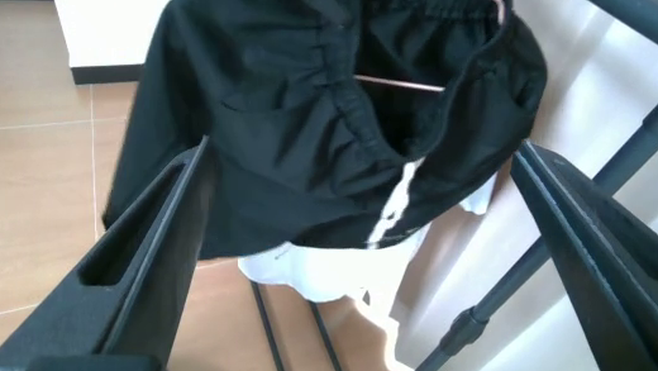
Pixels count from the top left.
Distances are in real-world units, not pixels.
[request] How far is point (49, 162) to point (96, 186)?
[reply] 0.20 meters
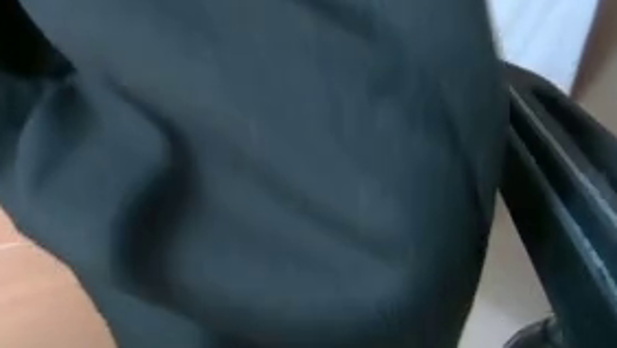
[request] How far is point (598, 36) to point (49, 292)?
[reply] 1.01 meters
